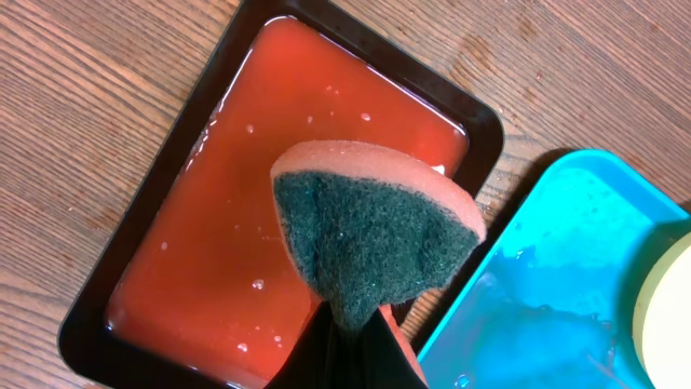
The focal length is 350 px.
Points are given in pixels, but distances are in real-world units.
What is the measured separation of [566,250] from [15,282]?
1.348 feet

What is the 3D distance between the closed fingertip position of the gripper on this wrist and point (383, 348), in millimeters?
30

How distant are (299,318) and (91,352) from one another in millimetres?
134

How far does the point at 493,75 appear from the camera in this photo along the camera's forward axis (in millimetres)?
270

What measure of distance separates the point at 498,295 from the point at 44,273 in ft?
1.098

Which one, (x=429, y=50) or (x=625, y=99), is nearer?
(x=429, y=50)

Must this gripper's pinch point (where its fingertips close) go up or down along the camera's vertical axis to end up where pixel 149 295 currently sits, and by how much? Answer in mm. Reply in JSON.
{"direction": "down", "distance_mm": 36}

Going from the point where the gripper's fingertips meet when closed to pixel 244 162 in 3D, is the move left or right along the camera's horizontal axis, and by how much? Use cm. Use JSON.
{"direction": "left", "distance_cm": 7.0}

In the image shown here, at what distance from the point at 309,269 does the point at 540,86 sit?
27.3cm

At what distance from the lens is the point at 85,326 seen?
0.221 meters

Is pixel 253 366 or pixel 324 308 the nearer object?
pixel 324 308

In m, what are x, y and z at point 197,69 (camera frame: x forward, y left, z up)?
(0.241, 0.103, 0.087)

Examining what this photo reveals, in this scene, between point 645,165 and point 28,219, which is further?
point 645,165

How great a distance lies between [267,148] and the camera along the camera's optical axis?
9.72 inches

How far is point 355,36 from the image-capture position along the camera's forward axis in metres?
0.229

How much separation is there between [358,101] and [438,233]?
18.7 centimetres

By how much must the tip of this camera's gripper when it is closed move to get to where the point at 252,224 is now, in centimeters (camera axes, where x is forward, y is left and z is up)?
(15.6, 6.7, 1.3)

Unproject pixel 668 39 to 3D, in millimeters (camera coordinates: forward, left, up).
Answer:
(287, -266, 129)

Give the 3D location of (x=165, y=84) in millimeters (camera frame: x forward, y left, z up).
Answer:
(239, 124, 76)

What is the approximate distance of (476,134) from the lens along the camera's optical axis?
255mm

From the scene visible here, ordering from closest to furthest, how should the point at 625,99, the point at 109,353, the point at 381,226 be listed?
1. the point at 381,226
2. the point at 109,353
3. the point at 625,99

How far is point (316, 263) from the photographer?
3.20 inches

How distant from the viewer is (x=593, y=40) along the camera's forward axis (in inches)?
10.97

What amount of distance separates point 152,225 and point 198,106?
9.0cm

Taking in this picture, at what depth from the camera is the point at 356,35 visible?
8.93 inches

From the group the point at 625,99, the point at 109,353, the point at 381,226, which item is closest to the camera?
the point at 381,226

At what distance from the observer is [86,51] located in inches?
9.08
